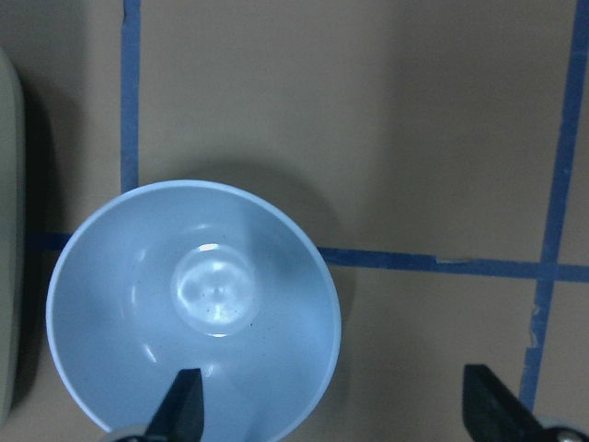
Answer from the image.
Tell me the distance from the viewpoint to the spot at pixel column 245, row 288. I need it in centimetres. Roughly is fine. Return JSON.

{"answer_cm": 23}

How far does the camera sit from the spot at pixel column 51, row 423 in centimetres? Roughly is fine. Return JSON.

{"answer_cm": 24}

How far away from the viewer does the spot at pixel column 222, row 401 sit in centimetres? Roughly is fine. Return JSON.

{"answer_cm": 22}

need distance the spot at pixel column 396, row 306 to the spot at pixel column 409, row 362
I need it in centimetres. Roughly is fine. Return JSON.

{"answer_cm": 3}

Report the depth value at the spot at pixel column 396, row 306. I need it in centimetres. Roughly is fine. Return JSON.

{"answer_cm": 23}

